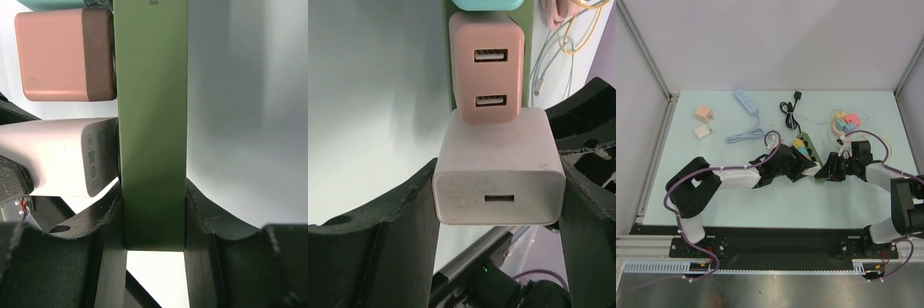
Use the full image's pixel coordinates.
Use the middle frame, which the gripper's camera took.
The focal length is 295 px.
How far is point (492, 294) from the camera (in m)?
0.383
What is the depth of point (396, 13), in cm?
16.0
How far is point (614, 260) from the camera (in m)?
0.065
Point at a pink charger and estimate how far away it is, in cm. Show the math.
Position in the image: (486, 68)
Opposite edges: (452, 68), (522, 68)
Apparent size = 522 - 452 = 70 px
True size ≈ 2.8 cm
Distance = focal length * true size / apparent size = 295 * 2.8 / 70 = 11.8 cm
